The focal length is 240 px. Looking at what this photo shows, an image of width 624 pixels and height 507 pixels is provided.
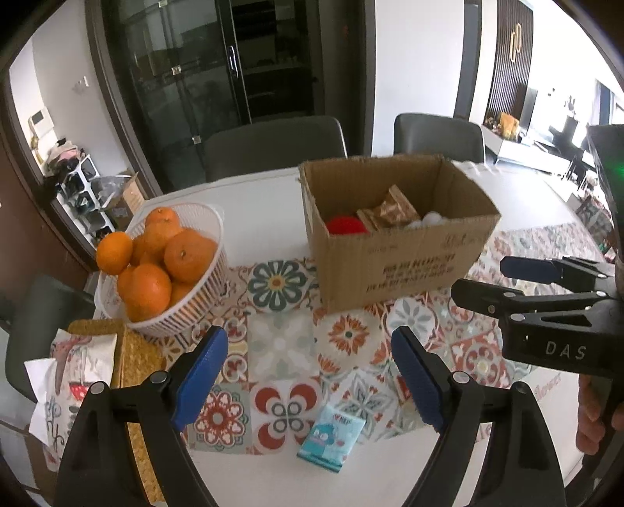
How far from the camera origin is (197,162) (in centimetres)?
138.9

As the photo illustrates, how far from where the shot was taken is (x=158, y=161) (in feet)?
4.277

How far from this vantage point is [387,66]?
3.038 feet

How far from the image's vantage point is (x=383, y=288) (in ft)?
0.962

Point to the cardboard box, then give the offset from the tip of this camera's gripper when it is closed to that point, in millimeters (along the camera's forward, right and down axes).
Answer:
(398, 250), offset (103, 91, -50)

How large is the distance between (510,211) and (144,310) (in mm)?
770

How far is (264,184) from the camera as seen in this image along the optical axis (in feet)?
1.768

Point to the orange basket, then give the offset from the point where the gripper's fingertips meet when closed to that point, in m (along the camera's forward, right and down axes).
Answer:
(183, 289), offset (0.159, -0.168, -0.003)

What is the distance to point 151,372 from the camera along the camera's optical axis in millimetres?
259

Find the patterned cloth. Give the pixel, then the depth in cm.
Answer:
[281, 343], 30.9 cm

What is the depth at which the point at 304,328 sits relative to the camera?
321mm

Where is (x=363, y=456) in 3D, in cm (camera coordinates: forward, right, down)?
(21.1, 6.4, 22.6)

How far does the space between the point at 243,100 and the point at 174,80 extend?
467 mm

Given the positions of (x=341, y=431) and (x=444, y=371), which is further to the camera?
(x=341, y=431)

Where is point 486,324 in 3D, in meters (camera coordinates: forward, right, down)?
(0.292, 0.277, 0.093)

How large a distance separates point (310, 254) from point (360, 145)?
4.365 ft

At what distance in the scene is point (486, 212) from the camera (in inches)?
9.77

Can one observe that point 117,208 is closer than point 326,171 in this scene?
No

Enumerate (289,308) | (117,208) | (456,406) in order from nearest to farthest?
(456,406), (289,308), (117,208)

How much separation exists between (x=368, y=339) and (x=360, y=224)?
0.150m
